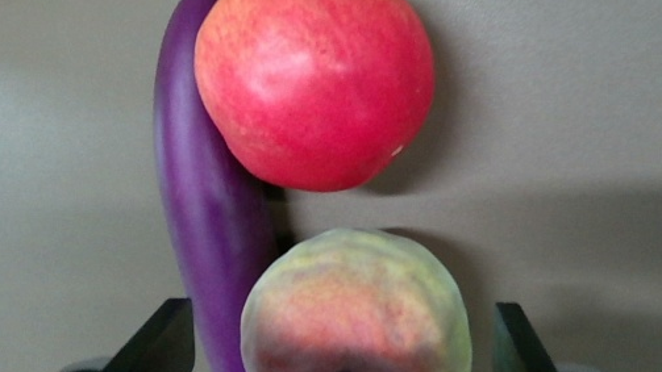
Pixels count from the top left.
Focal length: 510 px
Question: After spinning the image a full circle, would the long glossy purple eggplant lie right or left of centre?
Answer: Left.

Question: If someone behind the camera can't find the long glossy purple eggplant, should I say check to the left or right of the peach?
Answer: Left.

